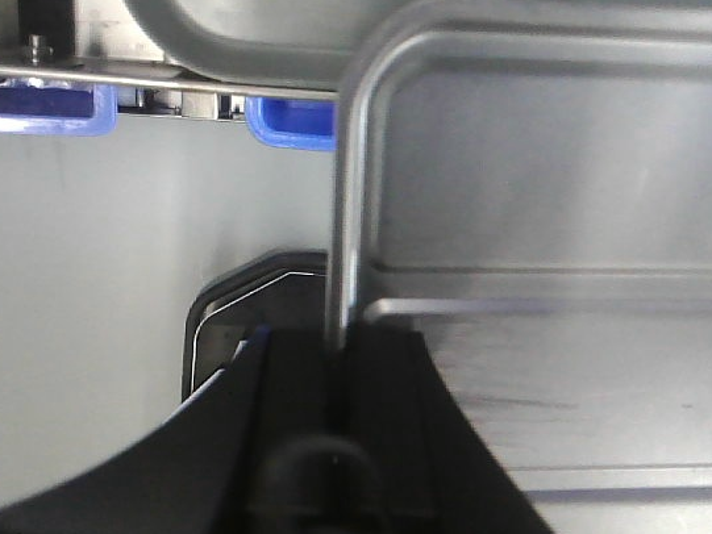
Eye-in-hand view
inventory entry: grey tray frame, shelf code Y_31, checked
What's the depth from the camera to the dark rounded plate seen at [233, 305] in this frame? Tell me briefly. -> Close to 33.7 in.
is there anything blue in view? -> yes, there are blue plastic pieces near the top left.
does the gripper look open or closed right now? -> looks closed
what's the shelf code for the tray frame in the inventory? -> Y_31
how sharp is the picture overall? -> a bit soft and blurry
